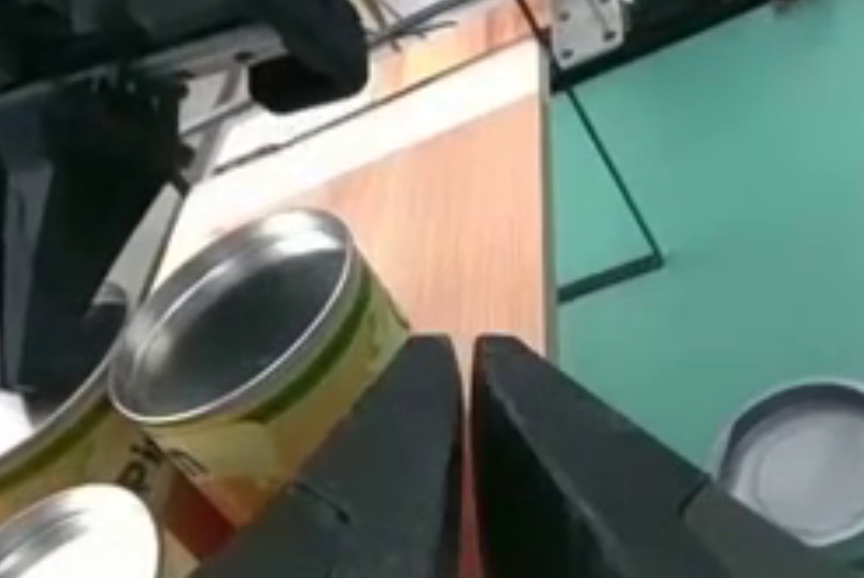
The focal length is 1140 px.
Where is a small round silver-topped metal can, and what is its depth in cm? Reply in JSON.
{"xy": [267, 327], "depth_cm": 25.5}
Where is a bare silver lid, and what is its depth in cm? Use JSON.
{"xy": [820, 443], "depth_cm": 35.6}
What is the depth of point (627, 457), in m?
0.078
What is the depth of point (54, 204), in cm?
29.8
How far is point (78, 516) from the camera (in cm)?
23.3
